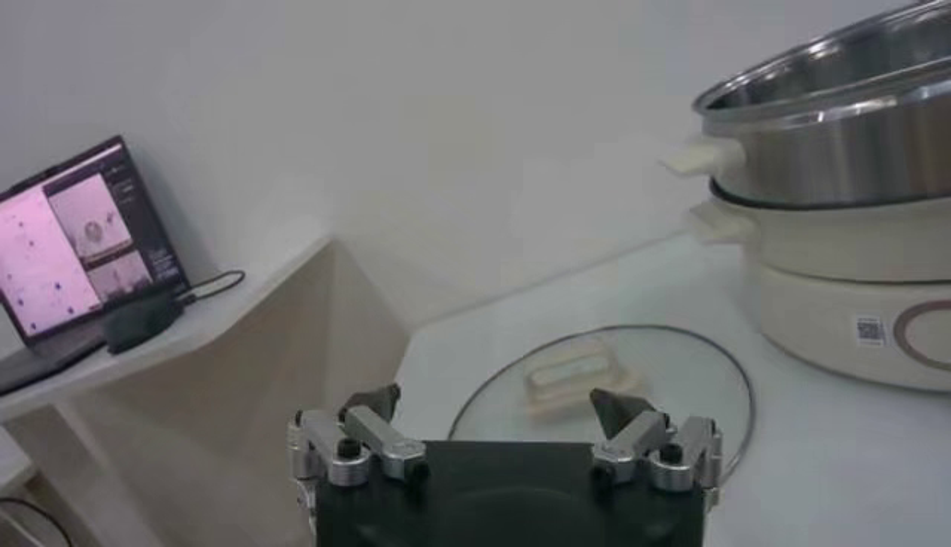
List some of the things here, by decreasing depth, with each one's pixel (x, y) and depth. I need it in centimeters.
black laptop: [82, 238]; 80.3 cm
glass pot lid: [541, 396]; 41.9 cm
white electric steamer pot: [828, 159]; 29.3 cm

